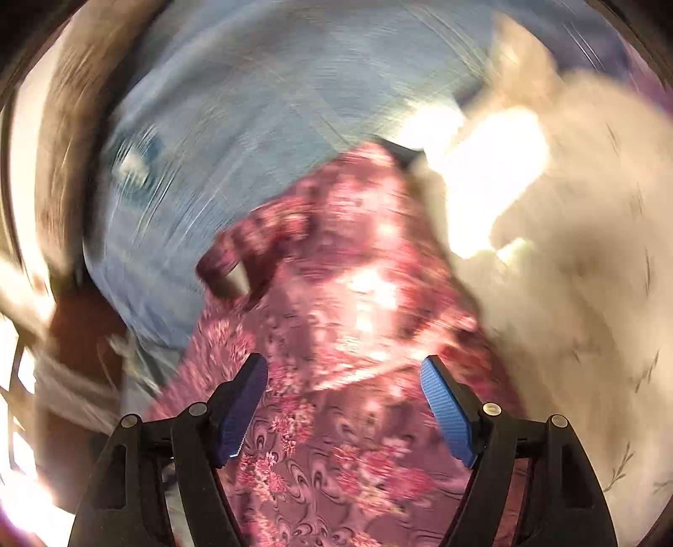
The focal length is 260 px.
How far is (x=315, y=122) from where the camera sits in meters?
0.214

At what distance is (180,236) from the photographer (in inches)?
13.00

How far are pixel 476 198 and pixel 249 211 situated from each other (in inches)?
9.79

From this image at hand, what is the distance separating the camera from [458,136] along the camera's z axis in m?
0.181

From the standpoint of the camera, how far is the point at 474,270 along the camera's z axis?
14.9 centimetres

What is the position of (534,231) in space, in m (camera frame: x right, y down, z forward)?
(0.119, -0.034, 0.124)

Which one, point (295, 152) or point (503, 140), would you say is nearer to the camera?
point (503, 140)

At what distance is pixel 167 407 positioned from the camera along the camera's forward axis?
40.5 cm

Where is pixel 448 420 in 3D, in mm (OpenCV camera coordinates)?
(39, 49, 80)

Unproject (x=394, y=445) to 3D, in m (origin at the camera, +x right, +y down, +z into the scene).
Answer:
(0.034, 0.099, 0.137)

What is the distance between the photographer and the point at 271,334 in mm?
273

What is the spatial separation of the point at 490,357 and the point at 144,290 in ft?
1.889

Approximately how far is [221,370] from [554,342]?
1.227 feet

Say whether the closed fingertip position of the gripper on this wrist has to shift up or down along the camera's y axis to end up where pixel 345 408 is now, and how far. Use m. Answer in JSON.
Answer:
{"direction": "down", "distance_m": 0.053}

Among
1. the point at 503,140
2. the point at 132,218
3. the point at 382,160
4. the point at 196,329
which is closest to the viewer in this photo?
the point at 503,140

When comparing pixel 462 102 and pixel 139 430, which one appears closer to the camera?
pixel 139 430

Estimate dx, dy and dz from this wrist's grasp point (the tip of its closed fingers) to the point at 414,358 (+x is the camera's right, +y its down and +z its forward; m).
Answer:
(0.046, 0.009, 0.026)

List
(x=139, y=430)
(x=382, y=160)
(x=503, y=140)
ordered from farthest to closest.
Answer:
(x=382, y=160) → (x=503, y=140) → (x=139, y=430)

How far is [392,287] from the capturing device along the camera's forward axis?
18.5 centimetres

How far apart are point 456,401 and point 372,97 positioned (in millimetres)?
239

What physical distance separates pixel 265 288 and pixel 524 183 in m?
0.286

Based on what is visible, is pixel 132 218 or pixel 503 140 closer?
pixel 503 140

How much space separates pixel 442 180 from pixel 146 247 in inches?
17.97

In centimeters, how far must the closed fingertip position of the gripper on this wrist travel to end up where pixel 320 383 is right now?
8.7

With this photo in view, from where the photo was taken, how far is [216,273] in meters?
0.329

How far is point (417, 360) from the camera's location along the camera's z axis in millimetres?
153

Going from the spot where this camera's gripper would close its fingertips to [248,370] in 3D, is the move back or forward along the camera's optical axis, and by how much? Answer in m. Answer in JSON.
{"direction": "back", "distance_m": 0.035}
